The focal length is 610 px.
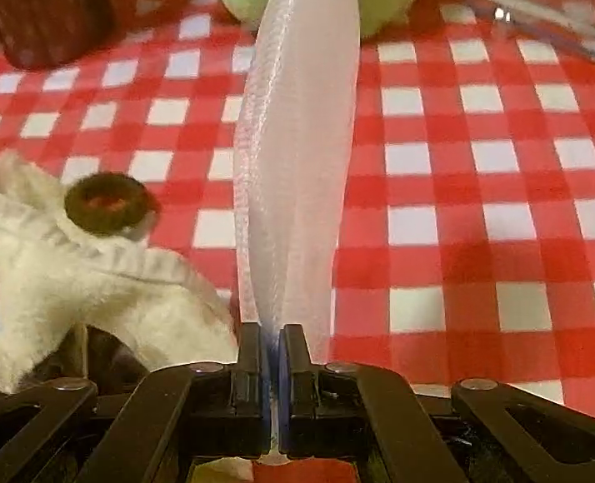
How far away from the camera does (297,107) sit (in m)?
0.138

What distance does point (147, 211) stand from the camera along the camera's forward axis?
0.364m

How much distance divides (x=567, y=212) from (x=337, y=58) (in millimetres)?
233

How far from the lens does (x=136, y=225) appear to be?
35.8cm

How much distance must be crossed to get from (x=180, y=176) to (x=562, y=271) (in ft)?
0.762

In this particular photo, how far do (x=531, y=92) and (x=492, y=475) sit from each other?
0.374m

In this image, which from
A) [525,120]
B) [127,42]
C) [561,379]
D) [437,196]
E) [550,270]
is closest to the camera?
[561,379]

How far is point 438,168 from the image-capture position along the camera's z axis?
362 mm

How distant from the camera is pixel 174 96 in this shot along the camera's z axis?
0.436 m

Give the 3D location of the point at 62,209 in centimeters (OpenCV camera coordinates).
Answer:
(-14.1, -1.8, 35.5)

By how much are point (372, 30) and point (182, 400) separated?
403 millimetres

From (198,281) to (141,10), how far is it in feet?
1.110

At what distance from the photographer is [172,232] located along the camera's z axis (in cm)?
35.4

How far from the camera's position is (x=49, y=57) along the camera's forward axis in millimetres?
481

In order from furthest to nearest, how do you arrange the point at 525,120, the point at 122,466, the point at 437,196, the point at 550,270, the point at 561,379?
the point at 525,120 → the point at 437,196 → the point at 550,270 → the point at 561,379 → the point at 122,466

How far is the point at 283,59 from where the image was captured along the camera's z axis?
13.8 centimetres

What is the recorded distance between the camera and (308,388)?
0.328 feet

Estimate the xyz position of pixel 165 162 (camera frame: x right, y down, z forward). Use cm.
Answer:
(-8.5, -5.0, 39.2)

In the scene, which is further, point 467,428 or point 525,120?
point 525,120

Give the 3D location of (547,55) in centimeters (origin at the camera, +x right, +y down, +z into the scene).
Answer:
(18.7, -13.4, 42.0)

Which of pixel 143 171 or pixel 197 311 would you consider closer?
pixel 197 311

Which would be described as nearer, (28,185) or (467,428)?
(467,428)

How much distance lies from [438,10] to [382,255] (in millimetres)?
247
